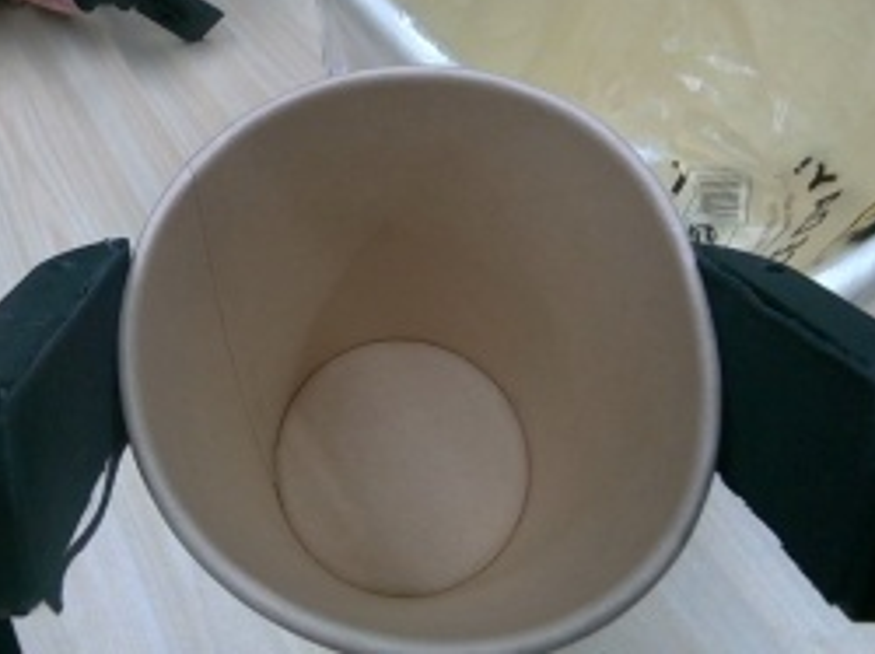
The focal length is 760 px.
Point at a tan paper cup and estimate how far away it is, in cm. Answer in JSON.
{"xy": [421, 361], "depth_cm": 16.3}
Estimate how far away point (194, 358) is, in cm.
10.3
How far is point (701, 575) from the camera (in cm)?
25.3
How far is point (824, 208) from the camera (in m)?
0.284
